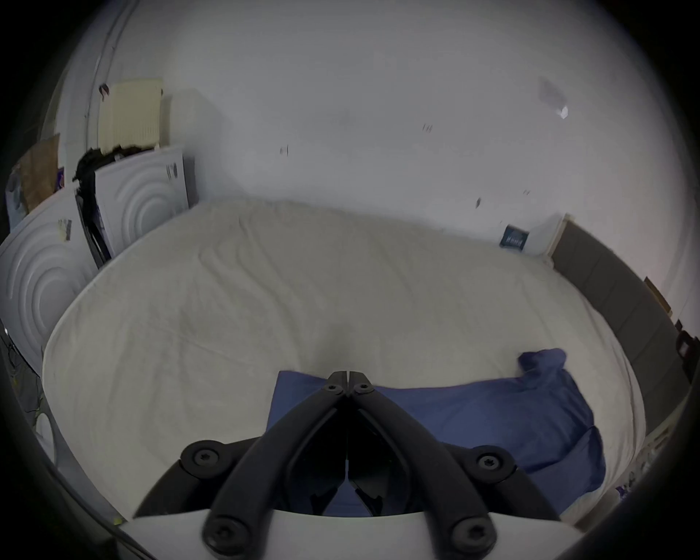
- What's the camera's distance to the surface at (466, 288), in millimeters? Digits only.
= 516
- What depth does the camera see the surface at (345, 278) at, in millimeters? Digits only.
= 481
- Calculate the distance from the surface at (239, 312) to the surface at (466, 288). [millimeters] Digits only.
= 555
